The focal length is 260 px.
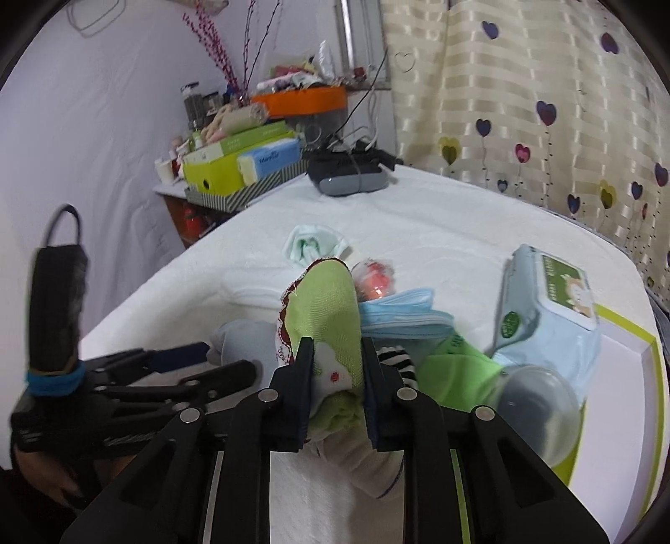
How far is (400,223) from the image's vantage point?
0.357 m

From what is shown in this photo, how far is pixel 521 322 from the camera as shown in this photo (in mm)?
161

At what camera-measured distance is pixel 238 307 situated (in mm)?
268

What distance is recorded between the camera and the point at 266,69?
592 millimetres

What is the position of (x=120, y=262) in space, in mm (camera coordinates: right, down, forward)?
(-915, -77, 826)

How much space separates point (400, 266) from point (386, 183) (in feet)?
0.787

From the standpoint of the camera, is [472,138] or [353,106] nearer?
[472,138]

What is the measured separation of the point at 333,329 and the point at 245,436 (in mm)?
65

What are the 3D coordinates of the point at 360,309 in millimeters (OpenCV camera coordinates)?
(21, 23, 198)

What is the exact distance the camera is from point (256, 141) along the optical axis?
0.530 m

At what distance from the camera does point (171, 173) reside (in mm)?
808

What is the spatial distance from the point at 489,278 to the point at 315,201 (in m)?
0.309

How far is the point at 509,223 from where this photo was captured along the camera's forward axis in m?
0.339

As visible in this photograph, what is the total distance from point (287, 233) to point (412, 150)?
40.5 centimetres

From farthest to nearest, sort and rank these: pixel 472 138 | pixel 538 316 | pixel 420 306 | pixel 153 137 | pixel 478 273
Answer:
pixel 153 137 > pixel 472 138 > pixel 478 273 > pixel 420 306 > pixel 538 316

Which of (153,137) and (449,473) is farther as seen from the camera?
(153,137)

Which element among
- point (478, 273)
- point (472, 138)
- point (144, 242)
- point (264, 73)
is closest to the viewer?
point (478, 273)

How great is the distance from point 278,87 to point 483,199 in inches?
25.82

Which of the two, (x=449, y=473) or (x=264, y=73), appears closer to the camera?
(x=449, y=473)

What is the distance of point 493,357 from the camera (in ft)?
0.518

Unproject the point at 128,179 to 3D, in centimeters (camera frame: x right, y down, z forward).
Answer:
(-83.2, -40.9, 73.8)

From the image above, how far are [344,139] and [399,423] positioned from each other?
877 mm

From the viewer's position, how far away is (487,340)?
204mm
